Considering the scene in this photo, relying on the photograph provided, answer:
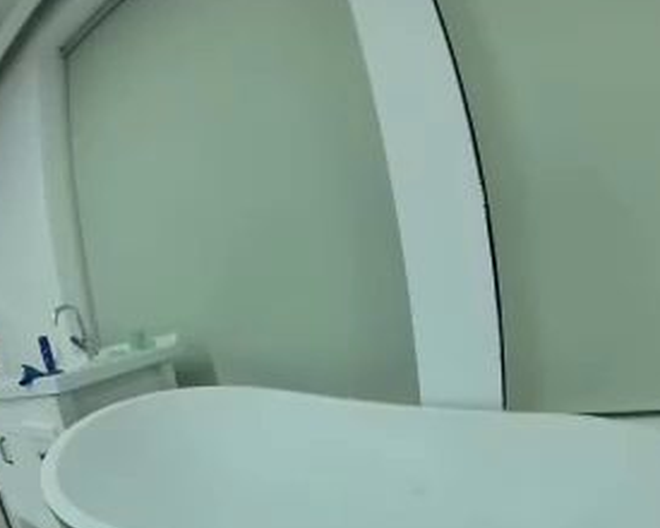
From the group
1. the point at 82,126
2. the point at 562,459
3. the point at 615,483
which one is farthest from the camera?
the point at 82,126

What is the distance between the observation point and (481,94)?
943mm

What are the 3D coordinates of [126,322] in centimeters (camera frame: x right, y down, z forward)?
(-88.5, 21.4, 144.8)

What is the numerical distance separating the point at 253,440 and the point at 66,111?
6.137ft

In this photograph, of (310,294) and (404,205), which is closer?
(404,205)

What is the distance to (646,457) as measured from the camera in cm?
49.5

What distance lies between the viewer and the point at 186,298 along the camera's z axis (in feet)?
4.286

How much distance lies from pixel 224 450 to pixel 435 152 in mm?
911

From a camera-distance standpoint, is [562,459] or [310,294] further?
[310,294]

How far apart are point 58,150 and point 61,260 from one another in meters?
0.561

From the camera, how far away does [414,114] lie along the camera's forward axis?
0.887 metres

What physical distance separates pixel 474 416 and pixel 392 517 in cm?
32.3

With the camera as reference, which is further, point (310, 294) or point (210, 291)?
point (210, 291)

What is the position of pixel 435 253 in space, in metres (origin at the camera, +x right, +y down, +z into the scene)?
(0.244, -0.031, 0.858)

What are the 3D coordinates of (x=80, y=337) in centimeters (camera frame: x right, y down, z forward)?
(-108.4, 25.7, 137.5)

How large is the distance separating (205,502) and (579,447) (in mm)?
892

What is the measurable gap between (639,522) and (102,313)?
6.492ft

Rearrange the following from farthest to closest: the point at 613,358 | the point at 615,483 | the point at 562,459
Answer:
the point at 613,358, the point at 562,459, the point at 615,483

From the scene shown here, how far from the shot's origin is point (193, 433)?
0.848 m

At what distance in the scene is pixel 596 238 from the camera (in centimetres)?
82.4

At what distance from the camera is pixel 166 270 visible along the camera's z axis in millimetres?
1343

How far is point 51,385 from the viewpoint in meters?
0.740

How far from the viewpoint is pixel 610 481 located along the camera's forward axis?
0.539 metres
